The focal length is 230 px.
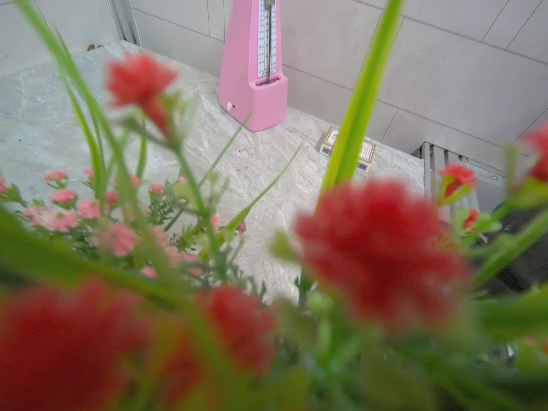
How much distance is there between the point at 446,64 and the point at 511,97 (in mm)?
117

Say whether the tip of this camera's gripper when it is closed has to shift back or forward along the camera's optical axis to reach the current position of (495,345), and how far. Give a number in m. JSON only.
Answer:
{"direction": "back", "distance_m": 0.049}

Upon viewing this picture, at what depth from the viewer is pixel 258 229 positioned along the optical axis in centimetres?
27.4

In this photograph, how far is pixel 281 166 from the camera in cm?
34.3

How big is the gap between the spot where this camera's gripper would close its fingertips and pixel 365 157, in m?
0.343

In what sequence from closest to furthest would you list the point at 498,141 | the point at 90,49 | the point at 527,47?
1. the point at 527,47
2. the point at 498,141
3. the point at 90,49

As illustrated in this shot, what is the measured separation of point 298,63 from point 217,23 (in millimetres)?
186

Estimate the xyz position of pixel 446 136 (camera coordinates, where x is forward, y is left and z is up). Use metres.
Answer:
(0.428, -0.336, 0.125)

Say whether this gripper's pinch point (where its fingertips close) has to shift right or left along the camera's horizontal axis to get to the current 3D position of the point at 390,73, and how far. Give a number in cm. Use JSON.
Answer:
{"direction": "right", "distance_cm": 20.6}

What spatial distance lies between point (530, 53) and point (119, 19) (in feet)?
2.495

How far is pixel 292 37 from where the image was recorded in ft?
1.459

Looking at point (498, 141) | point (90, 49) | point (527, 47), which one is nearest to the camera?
point (527, 47)

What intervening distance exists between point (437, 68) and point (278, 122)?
280 mm

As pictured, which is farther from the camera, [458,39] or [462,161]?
[462,161]

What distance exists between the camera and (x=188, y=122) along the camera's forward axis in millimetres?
369

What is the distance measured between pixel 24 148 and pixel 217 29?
0.389 meters

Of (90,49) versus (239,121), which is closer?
(239,121)

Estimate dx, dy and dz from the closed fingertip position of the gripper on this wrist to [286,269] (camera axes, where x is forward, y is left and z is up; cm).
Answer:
(15.6, -0.7, -1.3)

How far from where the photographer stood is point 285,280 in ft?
0.794

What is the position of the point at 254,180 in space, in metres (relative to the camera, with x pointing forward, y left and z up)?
(0.319, 0.025, 0.031)

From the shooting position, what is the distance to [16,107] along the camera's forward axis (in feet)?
1.125

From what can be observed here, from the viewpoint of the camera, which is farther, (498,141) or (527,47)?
(498,141)

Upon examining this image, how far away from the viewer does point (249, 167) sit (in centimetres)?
33.4

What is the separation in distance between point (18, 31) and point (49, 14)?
0.193 feet

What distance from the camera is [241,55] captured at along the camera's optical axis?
0.348 m

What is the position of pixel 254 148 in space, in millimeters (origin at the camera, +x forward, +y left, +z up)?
(359, 29, 82)

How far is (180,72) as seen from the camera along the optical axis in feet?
1.528
